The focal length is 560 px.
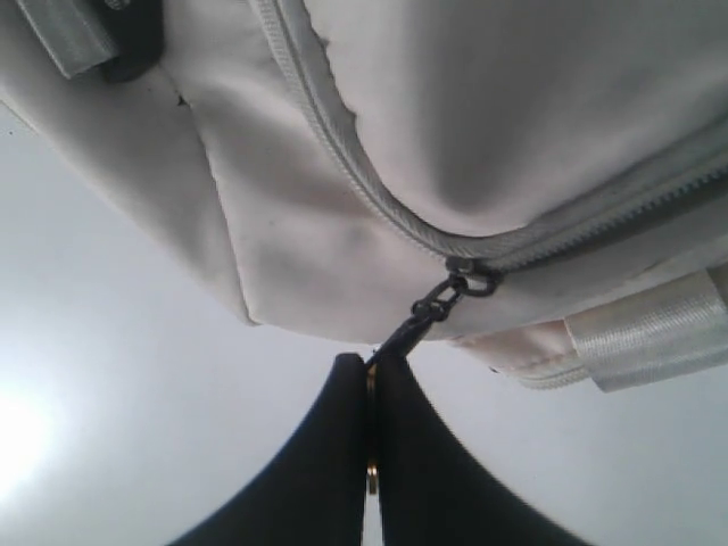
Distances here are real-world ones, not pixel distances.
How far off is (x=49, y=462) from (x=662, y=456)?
423mm

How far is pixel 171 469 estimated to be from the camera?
400 mm

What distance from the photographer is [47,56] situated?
0.150 m

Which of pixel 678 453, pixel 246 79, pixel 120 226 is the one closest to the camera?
pixel 246 79

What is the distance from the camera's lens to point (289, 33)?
0.141 metres

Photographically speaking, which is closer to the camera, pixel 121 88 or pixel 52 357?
pixel 121 88

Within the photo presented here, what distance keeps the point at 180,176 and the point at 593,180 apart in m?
0.110

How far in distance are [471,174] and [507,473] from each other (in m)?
0.247

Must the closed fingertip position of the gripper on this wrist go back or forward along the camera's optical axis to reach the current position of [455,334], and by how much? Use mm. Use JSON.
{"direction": "forward", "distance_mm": 42}

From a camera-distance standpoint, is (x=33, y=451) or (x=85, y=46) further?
(x=33, y=451)

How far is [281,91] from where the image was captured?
0.152m

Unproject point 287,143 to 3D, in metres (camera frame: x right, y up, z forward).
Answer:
(-0.021, 0.029, 0.157)

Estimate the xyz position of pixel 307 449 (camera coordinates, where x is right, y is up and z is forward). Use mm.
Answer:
(-8, -29, 81)

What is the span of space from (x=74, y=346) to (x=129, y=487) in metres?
0.113

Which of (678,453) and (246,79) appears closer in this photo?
(246,79)

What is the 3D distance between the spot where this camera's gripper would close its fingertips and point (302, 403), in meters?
0.248

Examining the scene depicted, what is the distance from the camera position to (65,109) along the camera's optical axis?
0.150 m

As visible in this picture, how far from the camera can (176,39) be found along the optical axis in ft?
0.510

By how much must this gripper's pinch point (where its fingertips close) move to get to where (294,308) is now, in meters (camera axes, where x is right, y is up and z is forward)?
(-0.022, 0.013, 0.049)

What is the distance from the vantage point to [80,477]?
0.427m

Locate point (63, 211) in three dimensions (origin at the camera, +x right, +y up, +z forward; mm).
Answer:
(-195, 24, 367)

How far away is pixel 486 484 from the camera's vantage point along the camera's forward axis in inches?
2.83

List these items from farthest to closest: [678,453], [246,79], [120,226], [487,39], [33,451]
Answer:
[33,451], [120,226], [678,453], [246,79], [487,39]

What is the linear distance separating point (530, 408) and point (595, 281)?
18.9cm

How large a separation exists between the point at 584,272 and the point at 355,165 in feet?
0.218

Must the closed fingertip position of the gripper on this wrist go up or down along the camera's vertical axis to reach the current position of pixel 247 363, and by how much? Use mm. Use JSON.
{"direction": "down", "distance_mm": 42}

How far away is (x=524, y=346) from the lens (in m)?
0.165
